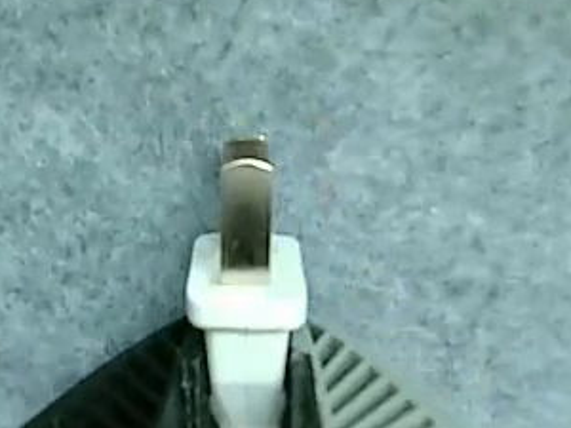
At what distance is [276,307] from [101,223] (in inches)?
1.17

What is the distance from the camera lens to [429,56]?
0.370ft

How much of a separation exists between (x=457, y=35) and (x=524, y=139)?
0.016 meters

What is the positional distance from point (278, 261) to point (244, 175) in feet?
0.043

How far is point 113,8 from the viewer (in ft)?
0.373

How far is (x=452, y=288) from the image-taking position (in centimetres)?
11.7

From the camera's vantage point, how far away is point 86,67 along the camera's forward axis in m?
0.115

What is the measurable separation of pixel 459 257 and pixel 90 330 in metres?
0.052

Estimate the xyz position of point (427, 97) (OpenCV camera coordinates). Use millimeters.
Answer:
(19, -15, 114)

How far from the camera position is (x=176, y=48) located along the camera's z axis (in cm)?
11.4

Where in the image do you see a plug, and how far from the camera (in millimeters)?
[246,284], 106 millimeters

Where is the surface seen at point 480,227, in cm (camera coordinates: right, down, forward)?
(2.6, 0.2, 11.6)

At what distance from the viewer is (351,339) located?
0.113 m

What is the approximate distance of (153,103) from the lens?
115mm

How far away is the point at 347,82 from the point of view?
114 millimetres
